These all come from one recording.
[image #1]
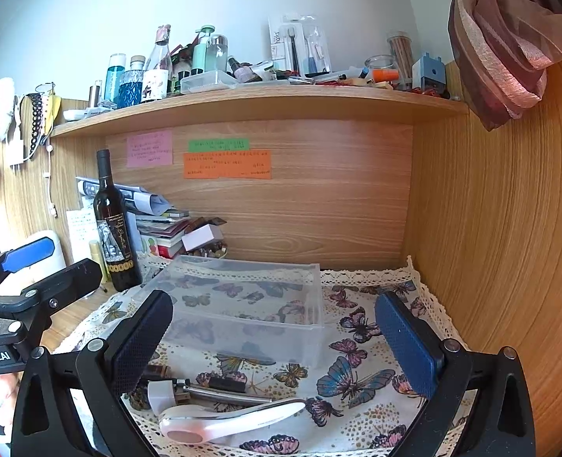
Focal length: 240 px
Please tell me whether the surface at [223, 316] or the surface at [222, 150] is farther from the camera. surface at [222, 150]
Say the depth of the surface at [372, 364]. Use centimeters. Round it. 27
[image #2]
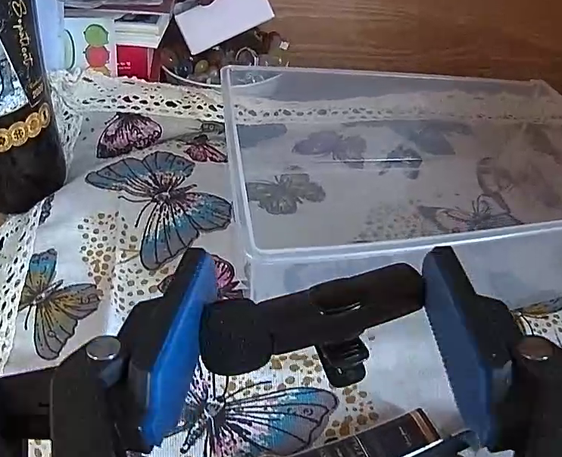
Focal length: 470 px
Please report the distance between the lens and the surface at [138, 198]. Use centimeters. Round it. 28
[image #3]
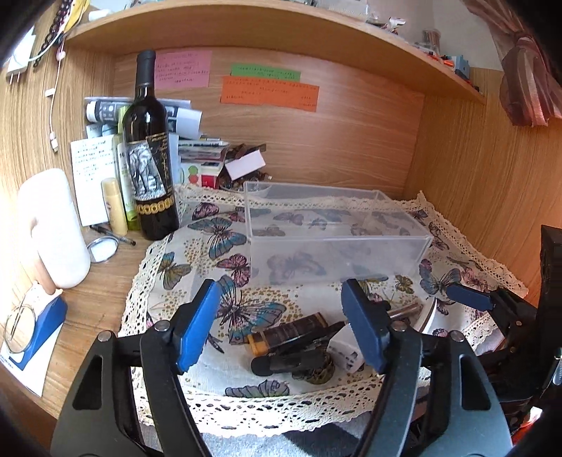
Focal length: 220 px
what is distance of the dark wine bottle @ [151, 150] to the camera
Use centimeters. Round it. 24
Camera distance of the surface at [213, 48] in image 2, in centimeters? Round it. 34
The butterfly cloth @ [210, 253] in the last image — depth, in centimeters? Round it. 29
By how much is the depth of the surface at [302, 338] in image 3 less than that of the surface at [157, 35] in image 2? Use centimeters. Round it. 11
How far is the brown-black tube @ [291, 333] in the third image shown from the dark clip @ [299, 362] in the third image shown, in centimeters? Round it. 4
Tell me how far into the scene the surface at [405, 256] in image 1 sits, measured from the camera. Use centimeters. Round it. 50
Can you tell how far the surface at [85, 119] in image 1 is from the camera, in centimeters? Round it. 29
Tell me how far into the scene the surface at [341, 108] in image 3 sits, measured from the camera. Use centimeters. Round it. 43
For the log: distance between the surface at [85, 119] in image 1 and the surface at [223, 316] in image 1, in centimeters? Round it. 40
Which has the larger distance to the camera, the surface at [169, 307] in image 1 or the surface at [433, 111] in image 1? surface at [433, 111] in image 1
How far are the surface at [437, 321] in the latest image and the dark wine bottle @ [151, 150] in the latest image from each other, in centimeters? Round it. 44
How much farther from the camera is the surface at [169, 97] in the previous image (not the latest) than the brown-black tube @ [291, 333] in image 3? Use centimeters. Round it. 14
